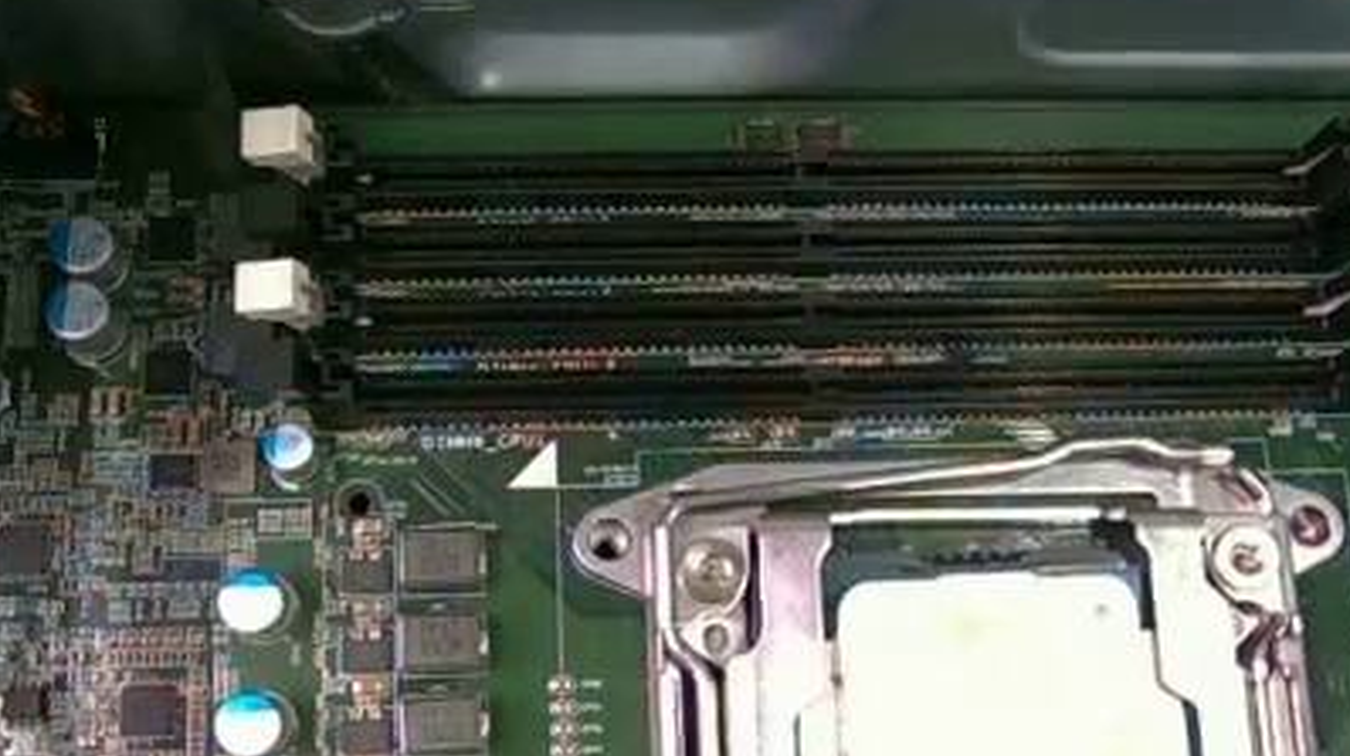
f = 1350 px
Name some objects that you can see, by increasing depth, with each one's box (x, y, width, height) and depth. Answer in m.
cylindrical capacitor: [217, 570, 78, 67], 0.165 m
cylindrical capacitor: [258, 417, 68, 75], 0.169 m
cylindrical capacitor: [47, 281, 82, 92], 0.172 m
cylindrical capacitor: [51, 214, 78, 78], 0.174 m
black RAM slot: [343, 149, 976, 58], 0.187 m

